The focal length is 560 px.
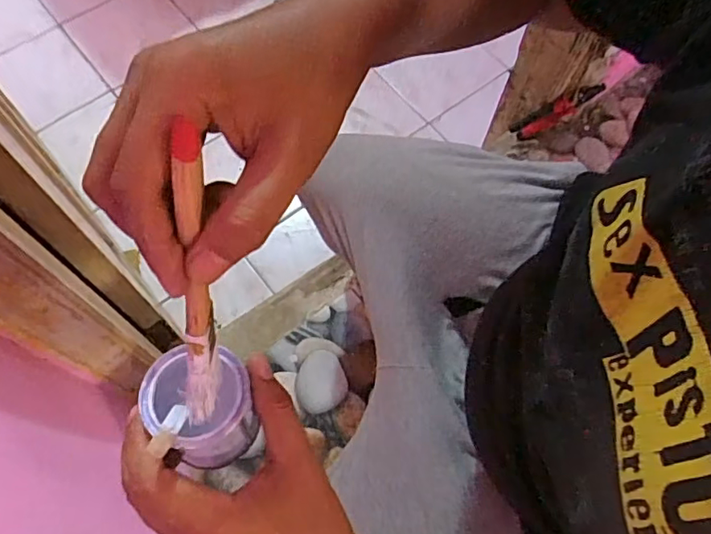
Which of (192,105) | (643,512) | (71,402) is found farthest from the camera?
(71,402)

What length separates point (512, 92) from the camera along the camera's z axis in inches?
43.08

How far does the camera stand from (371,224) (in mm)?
607

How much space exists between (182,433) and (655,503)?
9.20 inches

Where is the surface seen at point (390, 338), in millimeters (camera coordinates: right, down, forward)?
(37, 75, 594)

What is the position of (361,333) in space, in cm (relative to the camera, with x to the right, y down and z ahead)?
(1.0, 10.7, 90.6)

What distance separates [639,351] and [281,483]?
205 mm

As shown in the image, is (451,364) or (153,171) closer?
(153,171)

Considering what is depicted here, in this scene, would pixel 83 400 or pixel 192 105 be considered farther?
pixel 83 400

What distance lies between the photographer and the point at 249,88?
20.9 cm

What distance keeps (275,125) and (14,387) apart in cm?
39.2

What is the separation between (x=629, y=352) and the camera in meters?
0.314

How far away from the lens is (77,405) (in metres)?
0.584

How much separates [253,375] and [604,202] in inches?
8.93

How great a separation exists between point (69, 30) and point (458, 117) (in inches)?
43.10

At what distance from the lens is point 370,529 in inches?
20.37

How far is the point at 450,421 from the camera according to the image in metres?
0.560

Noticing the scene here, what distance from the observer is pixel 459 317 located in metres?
0.606

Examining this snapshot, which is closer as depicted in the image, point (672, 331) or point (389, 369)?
point (672, 331)

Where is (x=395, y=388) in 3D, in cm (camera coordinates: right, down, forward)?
(4.1, 12.5, 57.8)

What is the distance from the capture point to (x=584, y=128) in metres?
1.090

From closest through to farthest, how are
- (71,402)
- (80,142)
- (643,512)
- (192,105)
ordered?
(192,105) < (643,512) < (71,402) < (80,142)

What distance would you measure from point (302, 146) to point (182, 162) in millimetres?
47
